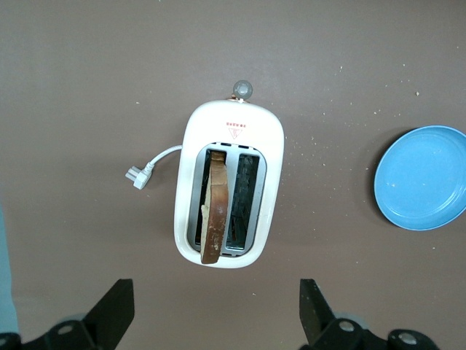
How big is the sideways gap from the hand to the toaster at (231, 135), and which way, in centimeters?
right by 0.6 centimetres
How far forward, along the gripper's axis, is the toaster at (231, 135) from the tips of the jaws, in centimeters?
18.7 centimetres
